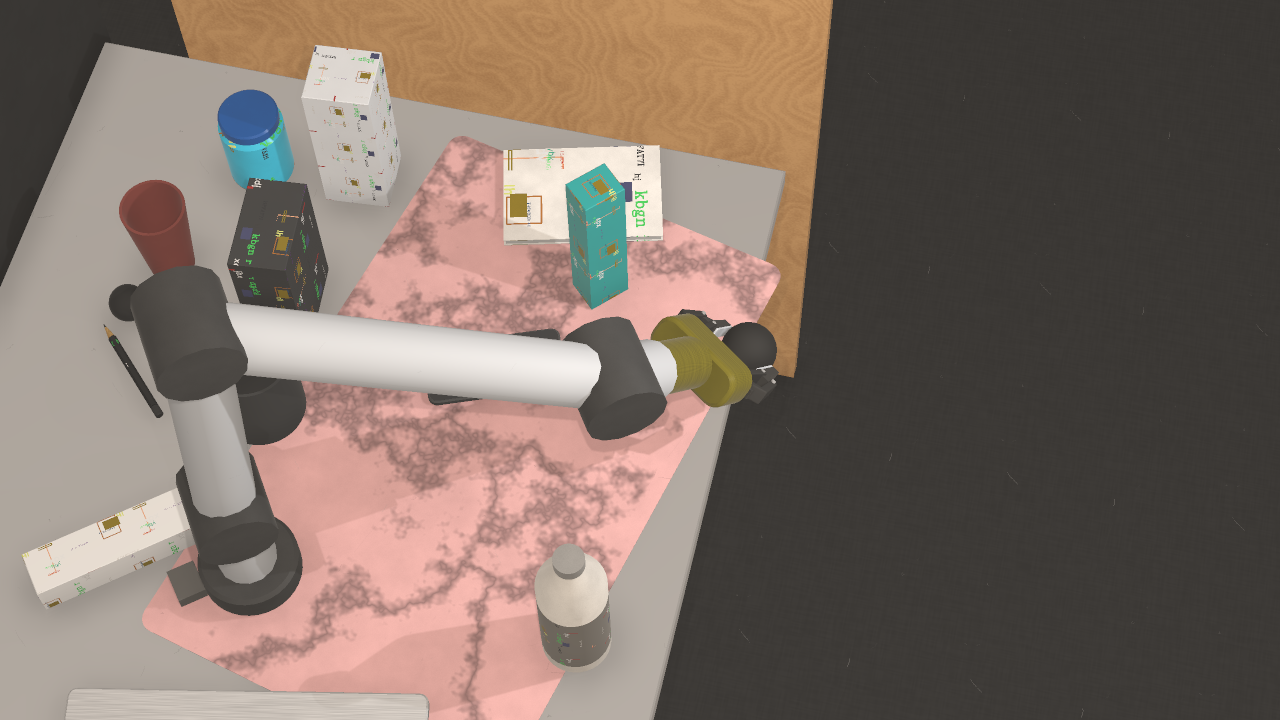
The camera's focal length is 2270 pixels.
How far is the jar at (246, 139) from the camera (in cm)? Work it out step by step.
Actual size ≈ 6.7 cm
Endpoints: (223, 146), (285, 130)
Apparent size = sqrt((285 - 223)^2 + (146 - 130)^2) = 64 px
Distance = focal length * actual size / apparent size = 2270 * 6.7 / 64 = 237.6 cm
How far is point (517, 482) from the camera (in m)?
2.313
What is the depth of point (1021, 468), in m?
3.223
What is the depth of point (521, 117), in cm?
286.9
